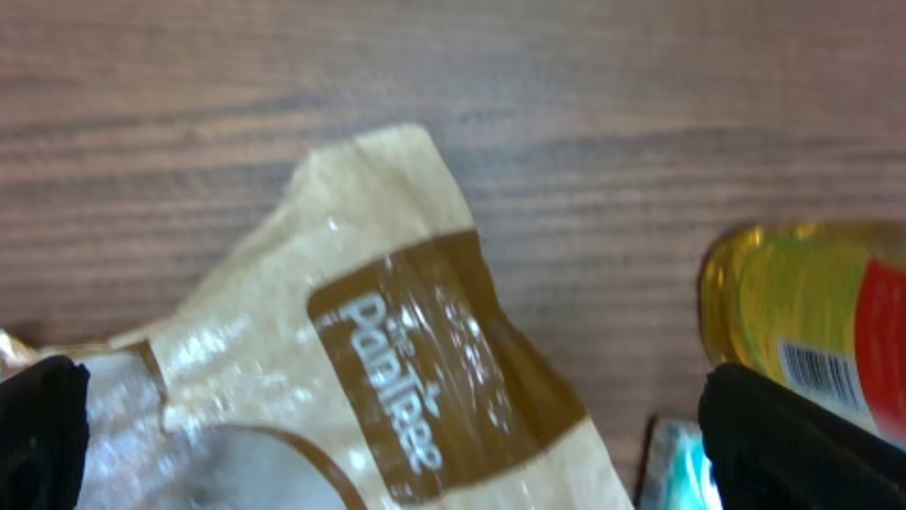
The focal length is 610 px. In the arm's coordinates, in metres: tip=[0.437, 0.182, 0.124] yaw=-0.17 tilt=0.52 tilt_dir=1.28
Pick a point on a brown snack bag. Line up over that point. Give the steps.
Brown snack bag: pixel (342, 348)
Spot straight below the gripper: (391, 311)
Gap right in the picture: about -0.014 m
Gap up in the picture: about -0.011 m
Picture right, in the arm's axes = (cos(yaw), sin(yaw)) = (cos(-0.17), sin(-0.17)) = (0.986, -0.169)
Picture up, in the arm's axes = (-sin(yaw), cos(yaw)) = (0.169, 0.986)
Move = gap right * picture right + gap up * picture up = -0.014 * (0.986, -0.169) + (-0.011) * (0.169, 0.986) = (-0.016, -0.008) m
Target = tip + move = (0.437, 0.182) + (-0.016, -0.008) = (0.421, 0.174) m
Length of the move = sqrt((-0.016)^2 + (-0.008)^2) = 0.018 m
Lined up to begin with (within 0.02 m)? 0.018 < 0.02, so yes
